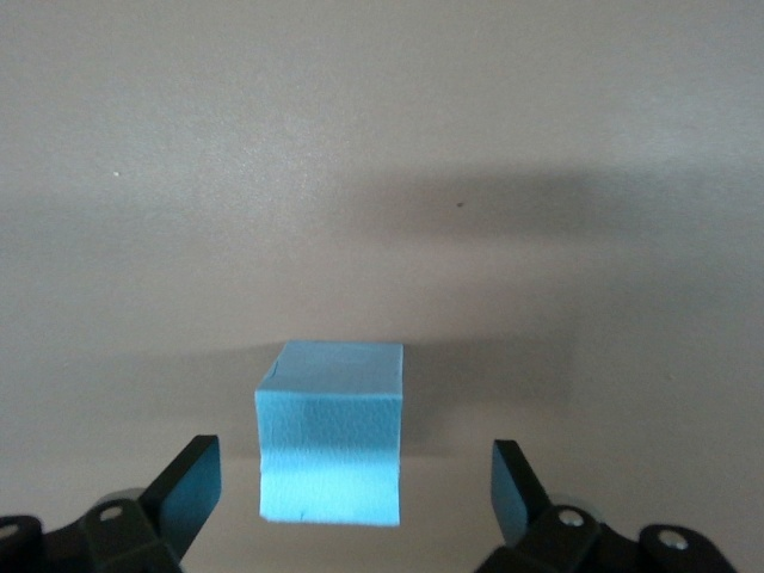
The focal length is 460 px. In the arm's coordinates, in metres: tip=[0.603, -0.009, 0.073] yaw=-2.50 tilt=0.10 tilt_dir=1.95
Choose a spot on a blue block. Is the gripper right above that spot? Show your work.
Blue block: at (330, 396)
Spot straight below the gripper: (360, 443)
Gap right in the image ≈ -0.011 m
Gap up in the image ≈ 0.020 m
Image right, in the arm's axes = (cos(yaw), sin(yaw)) = (cos(-2.50), sin(-2.50)) = (-0.801, -0.598)
Image up, in the arm's axes = (-sin(yaw), cos(yaw)) = (0.598, -0.801)
Move = gap right × image right + gap up × image up = -0.011 × (-0.801, -0.598) + 0.020 × (0.598, -0.801) = (0.021, -0.009) m
Target = tip + move = (0.603, -0.009) + (0.021, -0.009) = (0.624, -0.018) m
Length of the move = √(0.021² + (-0.009)²) = 0.023 m
Lined up (within 0.02 m)? 0.023 ≥ 0.02, so no
